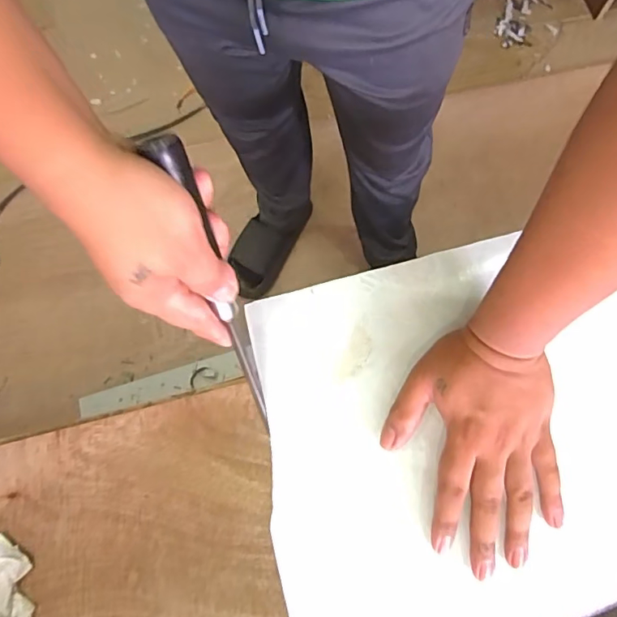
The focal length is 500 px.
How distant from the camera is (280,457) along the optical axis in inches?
15.95

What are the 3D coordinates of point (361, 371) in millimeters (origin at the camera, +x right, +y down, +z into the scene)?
(46, 50, 417)

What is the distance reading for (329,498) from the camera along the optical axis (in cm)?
40.0

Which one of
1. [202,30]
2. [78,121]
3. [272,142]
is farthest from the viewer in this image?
[272,142]

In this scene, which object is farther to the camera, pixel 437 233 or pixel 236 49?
pixel 437 233

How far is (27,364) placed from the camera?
3.603ft

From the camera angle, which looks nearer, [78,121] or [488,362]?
[78,121]

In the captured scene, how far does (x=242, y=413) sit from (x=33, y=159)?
0.540 meters

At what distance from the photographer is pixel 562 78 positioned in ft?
4.074

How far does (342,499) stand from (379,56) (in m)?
0.429

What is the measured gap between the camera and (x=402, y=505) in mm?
394

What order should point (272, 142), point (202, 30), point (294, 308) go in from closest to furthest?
point (294, 308) → point (202, 30) → point (272, 142)

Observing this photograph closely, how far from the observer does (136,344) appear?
1.123 metres

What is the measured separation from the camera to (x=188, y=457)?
739 mm

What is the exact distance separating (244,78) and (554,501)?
0.568m

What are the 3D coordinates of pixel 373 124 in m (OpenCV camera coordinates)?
(0.085, -0.236, 0.614)

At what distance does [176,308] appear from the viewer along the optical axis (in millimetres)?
315

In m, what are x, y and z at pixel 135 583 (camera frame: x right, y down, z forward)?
(-0.212, 0.343, 0.703)

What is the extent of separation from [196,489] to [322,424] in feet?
1.265

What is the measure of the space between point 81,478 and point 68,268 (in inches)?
22.87

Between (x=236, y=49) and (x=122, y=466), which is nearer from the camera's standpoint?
(x=236, y=49)

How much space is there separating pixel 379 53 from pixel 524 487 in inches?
16.97

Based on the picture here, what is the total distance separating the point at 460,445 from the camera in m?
0.364
